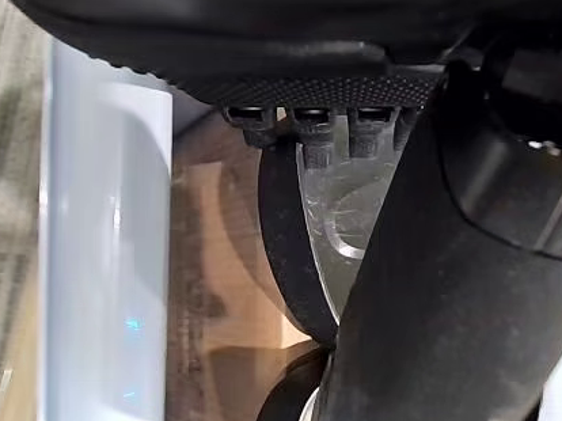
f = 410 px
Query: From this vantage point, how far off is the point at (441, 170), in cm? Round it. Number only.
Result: 6
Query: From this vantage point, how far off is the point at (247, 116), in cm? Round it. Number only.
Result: 11
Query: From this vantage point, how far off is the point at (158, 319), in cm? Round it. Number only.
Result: 18
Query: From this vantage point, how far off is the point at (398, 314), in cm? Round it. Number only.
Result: 7
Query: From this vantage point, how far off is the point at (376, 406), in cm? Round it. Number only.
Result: 8
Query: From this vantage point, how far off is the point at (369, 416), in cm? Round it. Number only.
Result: 8
